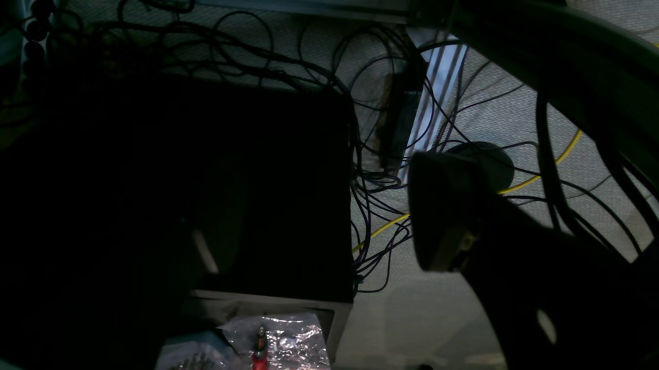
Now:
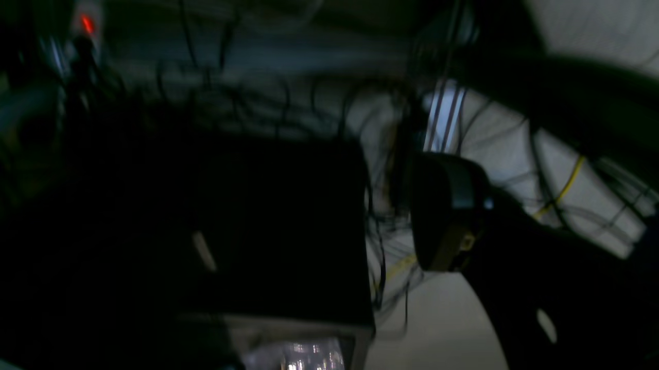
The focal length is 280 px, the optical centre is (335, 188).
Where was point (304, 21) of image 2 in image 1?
out of view
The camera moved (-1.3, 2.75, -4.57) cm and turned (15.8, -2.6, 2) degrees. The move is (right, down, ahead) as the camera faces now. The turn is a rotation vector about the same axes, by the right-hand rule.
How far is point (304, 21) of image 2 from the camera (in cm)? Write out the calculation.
Match in image 1: out of view, so can't triangulate
Depth ≈ 42.5 cm
